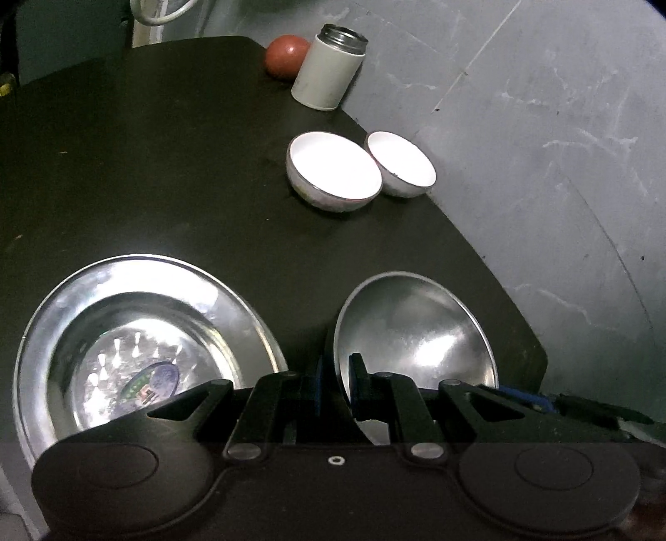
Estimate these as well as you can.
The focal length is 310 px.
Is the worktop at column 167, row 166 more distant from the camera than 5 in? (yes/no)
yes
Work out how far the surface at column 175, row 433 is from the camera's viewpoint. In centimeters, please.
approximately 6.3 cm
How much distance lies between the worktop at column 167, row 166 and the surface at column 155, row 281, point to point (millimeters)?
approximately 131 mm
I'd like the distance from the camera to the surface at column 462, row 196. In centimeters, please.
approximately 32.6 cm
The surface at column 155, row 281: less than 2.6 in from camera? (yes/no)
no
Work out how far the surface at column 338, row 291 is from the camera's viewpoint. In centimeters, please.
approximately 23.6 cm
